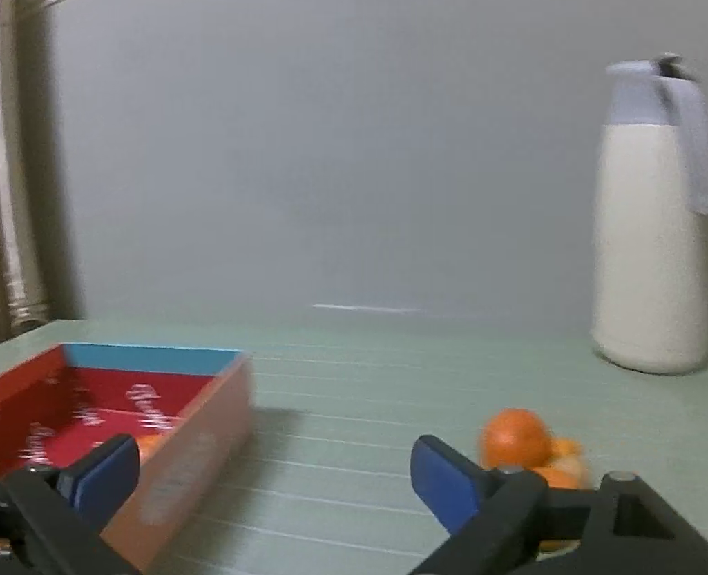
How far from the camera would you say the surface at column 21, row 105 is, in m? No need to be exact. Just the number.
0.73

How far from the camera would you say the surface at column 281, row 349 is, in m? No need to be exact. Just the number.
0.55

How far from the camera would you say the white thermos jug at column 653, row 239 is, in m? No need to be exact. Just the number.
0.39

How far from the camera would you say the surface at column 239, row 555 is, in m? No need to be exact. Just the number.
0.23

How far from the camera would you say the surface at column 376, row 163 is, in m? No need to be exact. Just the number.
0.59

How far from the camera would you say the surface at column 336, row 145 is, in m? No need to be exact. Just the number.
0.60

